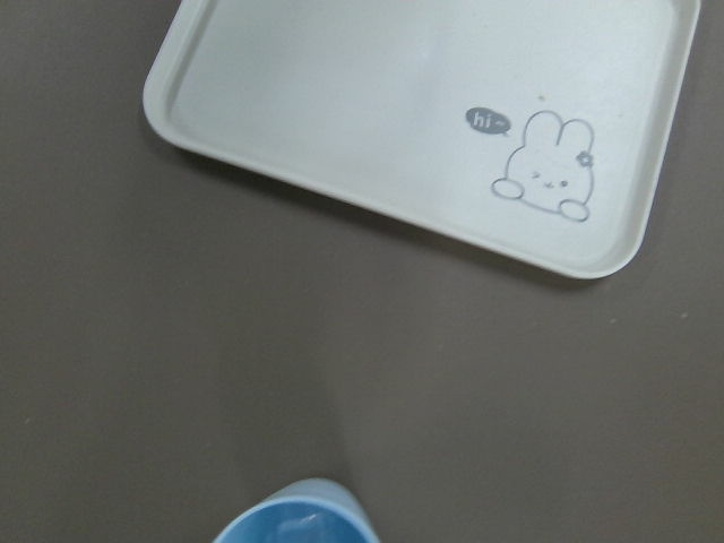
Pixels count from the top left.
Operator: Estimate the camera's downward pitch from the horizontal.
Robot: 80 degrees
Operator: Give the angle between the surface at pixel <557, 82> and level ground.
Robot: 0 degrees
